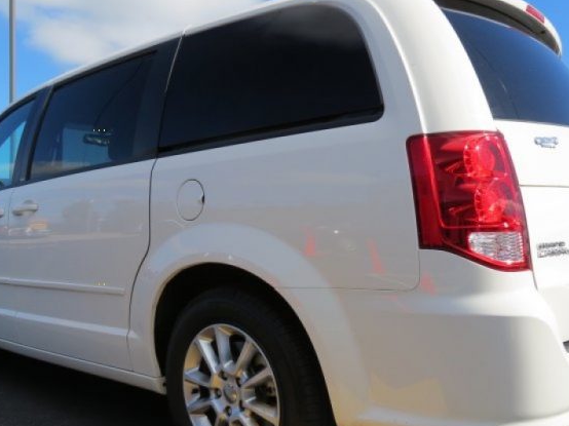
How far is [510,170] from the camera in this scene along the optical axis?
1.95 meters

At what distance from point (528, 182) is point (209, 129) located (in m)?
1.30

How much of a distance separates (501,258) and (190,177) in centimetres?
129

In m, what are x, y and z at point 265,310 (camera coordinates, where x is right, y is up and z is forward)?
(-0.07, -0.36, 2.25)

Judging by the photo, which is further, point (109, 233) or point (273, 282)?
point (109, 233)

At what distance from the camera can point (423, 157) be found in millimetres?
1928

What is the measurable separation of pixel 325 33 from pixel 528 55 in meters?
0.93

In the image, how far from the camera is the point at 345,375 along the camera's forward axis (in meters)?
2.05

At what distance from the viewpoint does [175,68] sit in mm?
2892

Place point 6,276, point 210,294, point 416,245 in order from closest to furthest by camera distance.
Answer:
1. point 416,245
2. point 210,294
3. point 6,276

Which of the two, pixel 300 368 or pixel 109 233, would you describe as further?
pixel 109 233

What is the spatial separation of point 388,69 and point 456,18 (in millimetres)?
450

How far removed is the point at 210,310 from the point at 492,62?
1433 millimetres

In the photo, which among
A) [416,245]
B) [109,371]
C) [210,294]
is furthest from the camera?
[109,371]

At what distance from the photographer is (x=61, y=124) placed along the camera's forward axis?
3.62m

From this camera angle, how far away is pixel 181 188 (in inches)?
101

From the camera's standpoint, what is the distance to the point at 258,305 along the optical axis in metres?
2.27

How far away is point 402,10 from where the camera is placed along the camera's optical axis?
2.16m

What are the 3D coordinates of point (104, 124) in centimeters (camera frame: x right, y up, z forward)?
(-93, 45, 322)

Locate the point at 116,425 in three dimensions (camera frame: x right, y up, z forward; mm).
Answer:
(-885, -1121, 3234)

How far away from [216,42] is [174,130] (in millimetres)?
433

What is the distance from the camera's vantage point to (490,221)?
1.89 metres

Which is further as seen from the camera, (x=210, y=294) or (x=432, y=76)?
(x=210, y=294)
